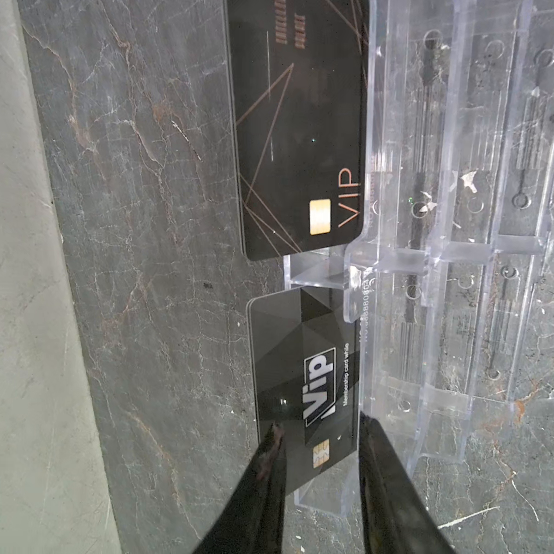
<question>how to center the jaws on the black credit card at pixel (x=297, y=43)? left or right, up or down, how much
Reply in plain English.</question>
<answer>6 mm left and 101 mm up to line up with the black credit card at pixel (x=297, y=43).</answer>
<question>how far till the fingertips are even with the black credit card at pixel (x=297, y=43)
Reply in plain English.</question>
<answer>The black credit card at pixel (x=297, y=43) is 46 mm ahead.</answer>
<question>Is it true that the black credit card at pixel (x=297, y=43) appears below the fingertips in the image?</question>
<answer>No.</answer>
